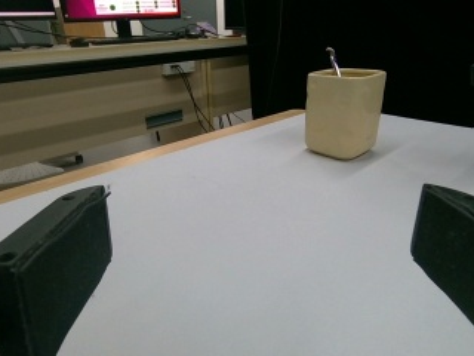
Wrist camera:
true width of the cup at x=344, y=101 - 3.8 inches
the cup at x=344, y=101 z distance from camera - 15.8 inches
